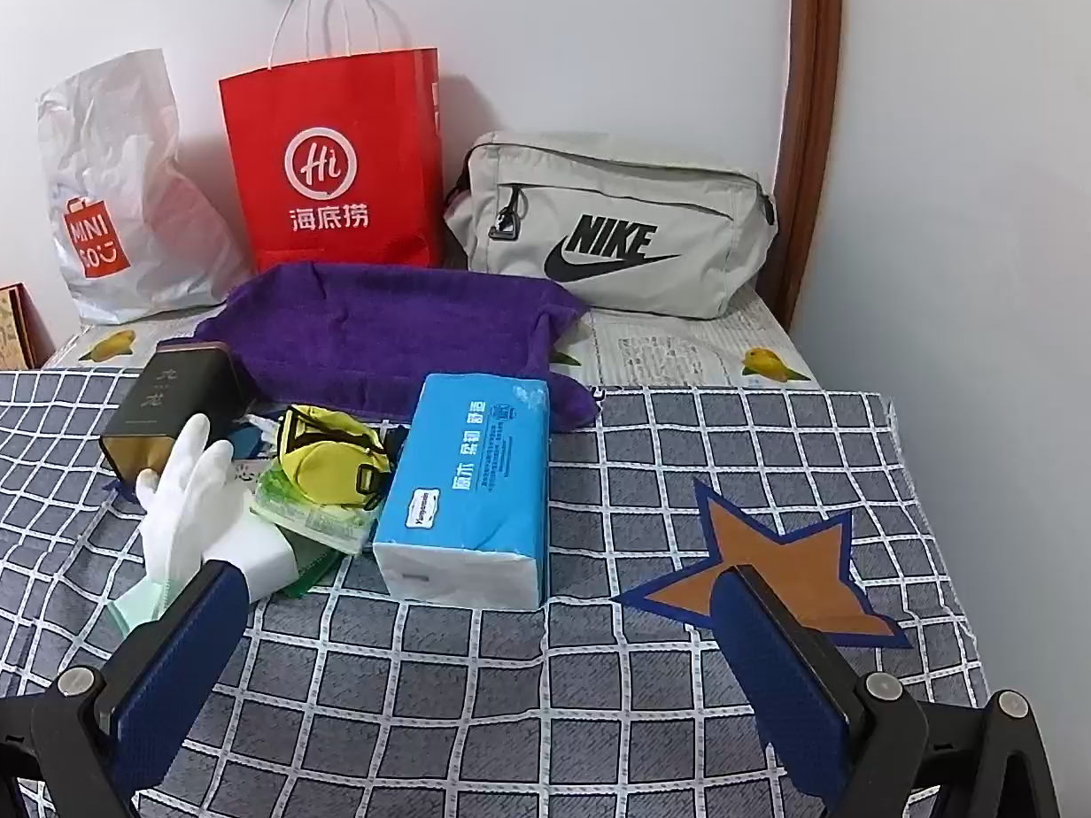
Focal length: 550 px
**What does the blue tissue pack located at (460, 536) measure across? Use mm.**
About 88 mm.

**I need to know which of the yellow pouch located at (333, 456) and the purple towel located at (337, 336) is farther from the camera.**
The purple towel.

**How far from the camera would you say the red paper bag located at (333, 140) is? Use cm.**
About 52.0 cm.

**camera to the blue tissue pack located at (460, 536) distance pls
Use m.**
About 0.280 m.

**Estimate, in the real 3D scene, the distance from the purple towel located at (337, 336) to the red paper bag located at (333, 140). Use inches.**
About 8.5 in.

